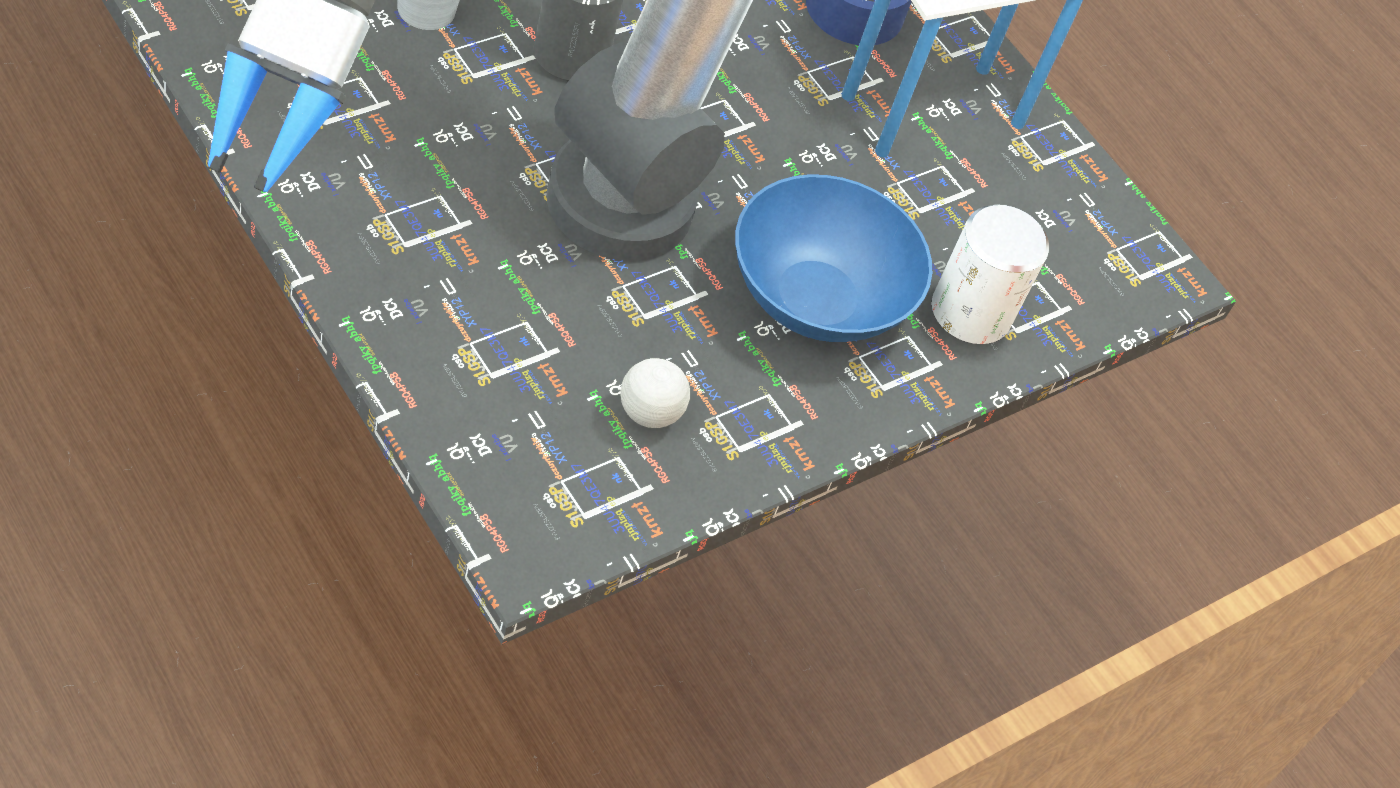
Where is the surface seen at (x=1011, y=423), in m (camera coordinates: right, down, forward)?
(0.385, 0.036, 2.658)

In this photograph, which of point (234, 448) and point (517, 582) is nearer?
point (517, 582)

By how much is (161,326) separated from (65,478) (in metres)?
0.232

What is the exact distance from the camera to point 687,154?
179.2cm

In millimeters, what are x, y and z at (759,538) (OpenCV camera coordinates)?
(69, 167, 2484)

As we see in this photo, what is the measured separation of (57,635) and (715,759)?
703mm

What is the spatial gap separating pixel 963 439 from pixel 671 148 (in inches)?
37.98

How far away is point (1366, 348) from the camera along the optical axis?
112.27 inches

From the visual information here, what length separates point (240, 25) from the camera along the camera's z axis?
6.357 feet

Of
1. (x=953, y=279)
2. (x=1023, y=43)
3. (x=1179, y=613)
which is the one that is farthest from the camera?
(x=1023, y=43)

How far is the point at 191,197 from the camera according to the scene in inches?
102.73

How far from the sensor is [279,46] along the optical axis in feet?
4.852

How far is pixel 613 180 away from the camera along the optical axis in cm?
179.9

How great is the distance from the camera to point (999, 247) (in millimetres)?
1812

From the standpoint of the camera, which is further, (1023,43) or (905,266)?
(1023,43)

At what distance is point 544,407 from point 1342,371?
143.6 centimetres

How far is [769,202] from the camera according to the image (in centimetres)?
187.7
